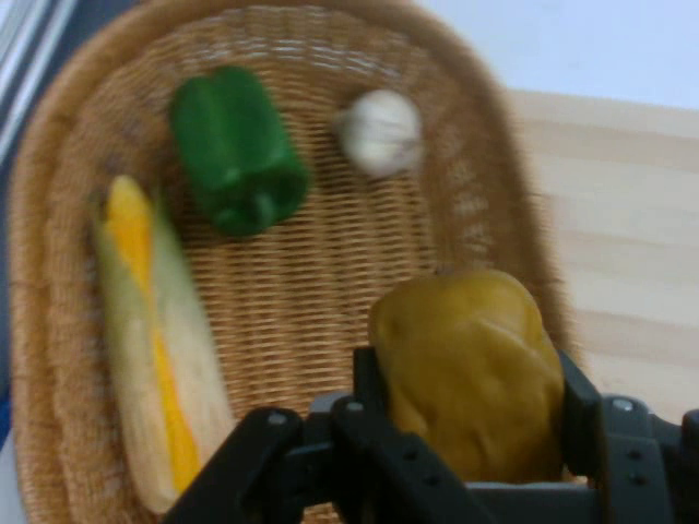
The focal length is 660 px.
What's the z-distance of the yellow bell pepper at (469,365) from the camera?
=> It's roughly 149 mm from the lens.
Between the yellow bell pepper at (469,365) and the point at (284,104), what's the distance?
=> About 300 mm, straight-line.
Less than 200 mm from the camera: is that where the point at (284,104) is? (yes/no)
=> No.
